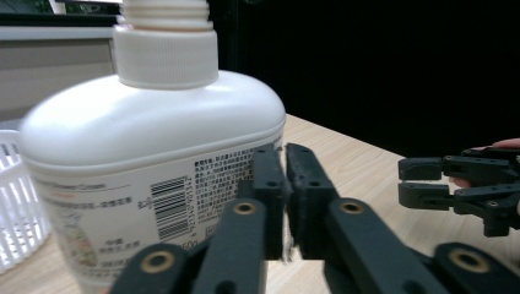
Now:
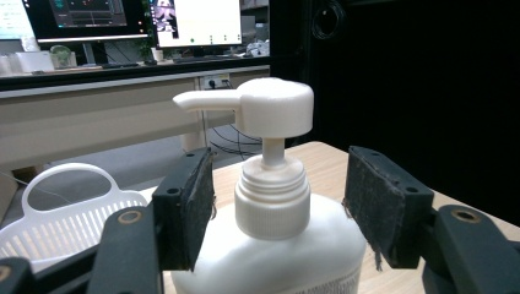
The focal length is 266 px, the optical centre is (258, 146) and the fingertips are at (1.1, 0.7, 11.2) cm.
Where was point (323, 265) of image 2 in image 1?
[232, 123]
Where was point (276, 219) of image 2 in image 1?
[169, 55]
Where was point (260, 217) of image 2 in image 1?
[147, 51]
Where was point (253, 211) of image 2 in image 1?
[137, 45]
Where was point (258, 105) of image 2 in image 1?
out of view
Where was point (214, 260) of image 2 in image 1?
[87, 118]
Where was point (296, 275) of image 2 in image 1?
[197, 132]
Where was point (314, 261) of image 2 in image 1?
[222, 118]
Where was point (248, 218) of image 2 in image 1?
[131, 59]
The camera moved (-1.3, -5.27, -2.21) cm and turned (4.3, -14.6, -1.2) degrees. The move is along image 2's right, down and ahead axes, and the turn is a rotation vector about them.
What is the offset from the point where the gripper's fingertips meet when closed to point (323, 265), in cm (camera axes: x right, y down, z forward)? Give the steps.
Same point in image 1: (232, 123)
Lens distortion: small
Without the rotation = (232, 123) rotated by (-4.3, 14.6, 1.2) degrees = (300, 143)
Disparity in y = 143 - 265 = -122 px
Pixels from centre = 143 - 146 = -3 px
Depth = (focal length · move down - pixels from centre · move ahead) / disparity = (266 · (-5.27) - (-3) · (-2.21)) / (-122) = (-1401.82 - 6.63) / (-122) = -1408.45 / (-122) = 11.5 cm
Right of the camera = (x - centre x) · depth / focal length = (323 - 258) · 11.5 / 266 = 2.8 cm
Down from the camera = (y - centre y) · depth / focal length = (265 - 146) · 11.5 / 266 = 5.1 cm
Offset = (right, down, depth) - fingertips = (2.8, 5.1, 11.5) - (1.1, 0.7, 11.2) = (1.7, 4.4, 0.3) cm
Would closing now pinch that exact spot? no
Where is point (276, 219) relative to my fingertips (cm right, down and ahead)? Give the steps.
Same point in image 1: (169, 55)
Lens distortion: small
Without the rotation = (169, 55) rotated by (-4.3, 14.6, 1.2) degrees = (243, 80)
Disparity in y = 80 - 219 = -139 px
Pixels from centre = 80 - 146 = -66 px
Depth = (focal length · move down - pixels from centre · move ahead) / disparity = (266 · (-5.27) - (-66) · (-2.21)) / (-139) = (-1401.82 - 145.86) / (-139) = -1547.68 / (-139) = 11.1 cm
Right of the camera = (x - centre x) · depth / focal length = (276 - 258) · 11.1 / 266 = 0.8 cm
Down from the camera = (y - centre y) · depth / focal length = (219 - 146) · 11.1 / 266 = 3.0 cm
Offset = (right, down, depth) - fingertips = (0.8, 3.0, 11.1) - (1.1, 0.7, 11.2) = (-0.3, 2.3, -0.1) cm
Would closing now pinch that exact spot? no
